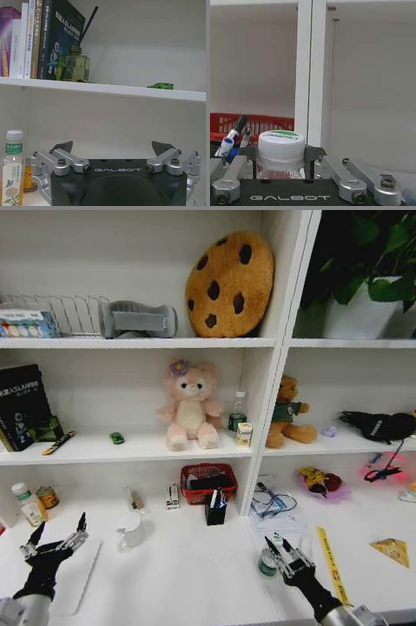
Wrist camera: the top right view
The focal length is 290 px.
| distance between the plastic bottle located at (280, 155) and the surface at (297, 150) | 0.5 inches |
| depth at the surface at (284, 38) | 25.2 inches |
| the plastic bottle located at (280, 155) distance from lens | 7.5 inches |
